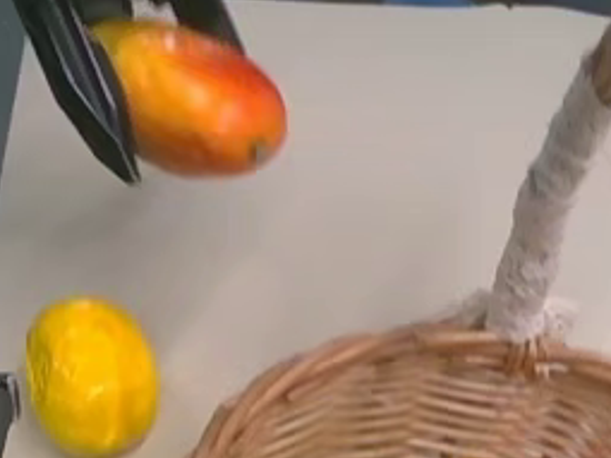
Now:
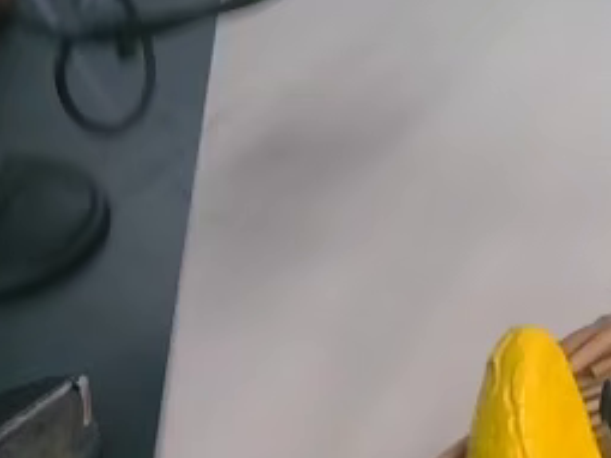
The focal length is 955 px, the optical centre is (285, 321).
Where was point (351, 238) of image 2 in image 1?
[116, 281]
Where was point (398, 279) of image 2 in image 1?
[155, 316]
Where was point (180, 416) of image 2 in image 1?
out of view
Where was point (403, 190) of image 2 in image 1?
[164, 242]
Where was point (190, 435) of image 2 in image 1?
out of view
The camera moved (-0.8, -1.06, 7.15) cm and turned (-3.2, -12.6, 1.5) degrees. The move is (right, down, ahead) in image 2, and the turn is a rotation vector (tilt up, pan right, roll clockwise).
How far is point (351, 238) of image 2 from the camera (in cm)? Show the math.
Match in image 1: (116, 281)
Lens distortion: small
Without the rotation = (116, 281) rotated by (3.2, 12.6, -1.5) degrees = (326, 230)
Disparity in x = 326 - 351 = -25 px
Pixels from centre = 326 - 285 = 41 px
Depth = (focal length × move right - pixels from centre × move ahead) / disparity = (955 × (-0.8) - 41 × 7.15) / (-25) = (-764 - 293.15) / (-25) = -1057.15 / (-25) = 42.3 cm
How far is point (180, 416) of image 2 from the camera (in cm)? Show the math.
Match in image 1: out of view, so can't triangulate
Estimated depth ≈ 35.1 cm
